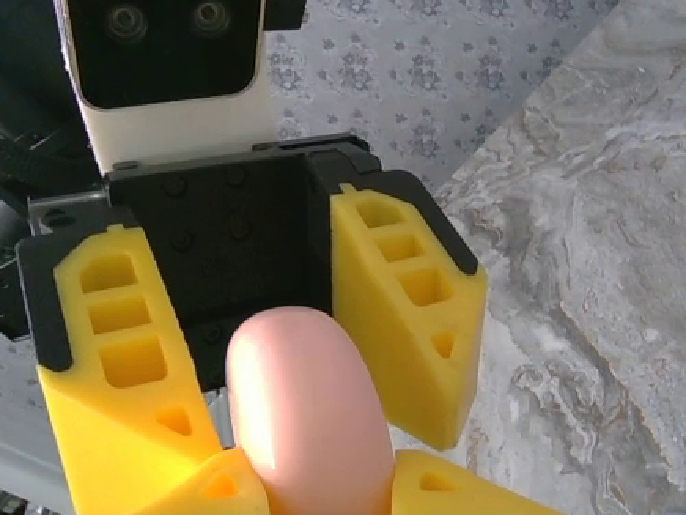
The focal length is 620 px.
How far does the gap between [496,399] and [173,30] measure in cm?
43.3

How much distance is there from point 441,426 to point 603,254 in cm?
44.4

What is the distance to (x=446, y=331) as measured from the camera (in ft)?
0.383

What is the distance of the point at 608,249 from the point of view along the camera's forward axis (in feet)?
1.676

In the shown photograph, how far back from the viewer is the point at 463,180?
28.55 inches

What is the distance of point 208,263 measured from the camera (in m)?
0.161

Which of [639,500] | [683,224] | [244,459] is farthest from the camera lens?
[683,224]

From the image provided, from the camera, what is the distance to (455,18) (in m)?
0.720

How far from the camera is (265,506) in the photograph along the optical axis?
0.246ft

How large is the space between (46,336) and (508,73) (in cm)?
75.0

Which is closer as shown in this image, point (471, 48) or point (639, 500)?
point (639, 500)

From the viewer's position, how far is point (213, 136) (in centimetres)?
16.4

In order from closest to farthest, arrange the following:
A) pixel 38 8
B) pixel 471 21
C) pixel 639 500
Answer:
pixel 38 8 < pixel 639 500 < pixel 471 21

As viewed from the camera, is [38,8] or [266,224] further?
[38,8]

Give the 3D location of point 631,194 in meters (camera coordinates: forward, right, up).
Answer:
(0.526, 0.244, 0.053)

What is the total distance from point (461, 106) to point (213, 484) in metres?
0.741

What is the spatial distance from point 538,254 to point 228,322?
45.1 centimetres

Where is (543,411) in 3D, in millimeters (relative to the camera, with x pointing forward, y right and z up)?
(466, 151, -116)

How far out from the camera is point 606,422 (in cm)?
42.6

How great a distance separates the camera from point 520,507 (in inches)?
2.89

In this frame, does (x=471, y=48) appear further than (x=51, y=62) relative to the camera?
Yes

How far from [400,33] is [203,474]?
2.291 feet

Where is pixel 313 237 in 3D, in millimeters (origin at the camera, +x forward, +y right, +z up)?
(161, -8, 5)
